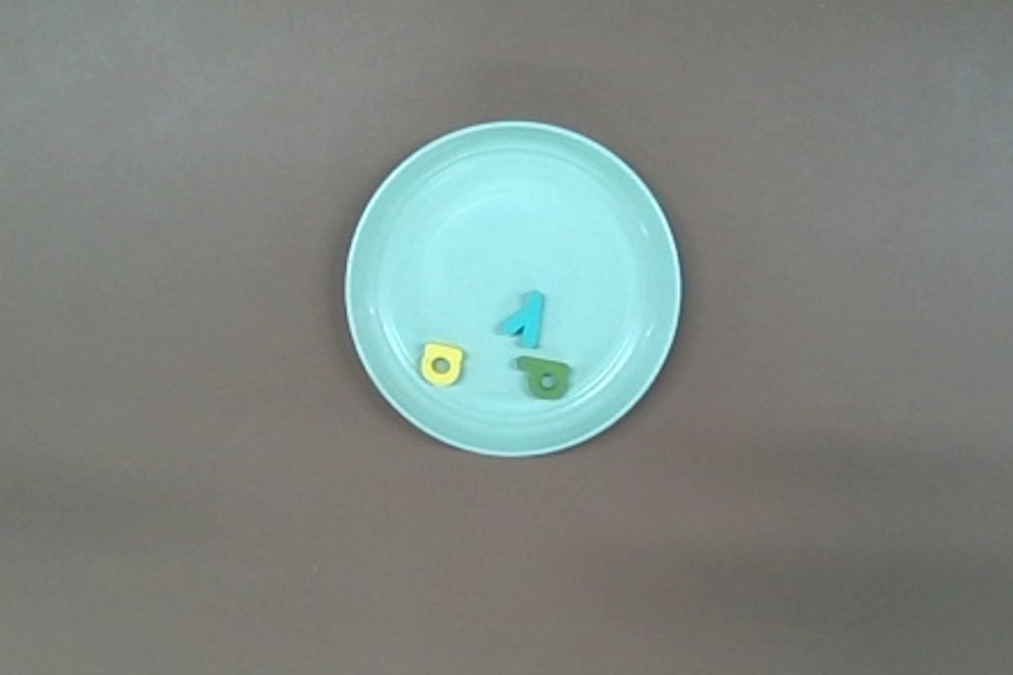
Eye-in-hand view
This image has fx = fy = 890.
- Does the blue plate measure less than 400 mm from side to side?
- yes
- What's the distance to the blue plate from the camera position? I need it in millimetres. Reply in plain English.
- 542 mm from the camera.
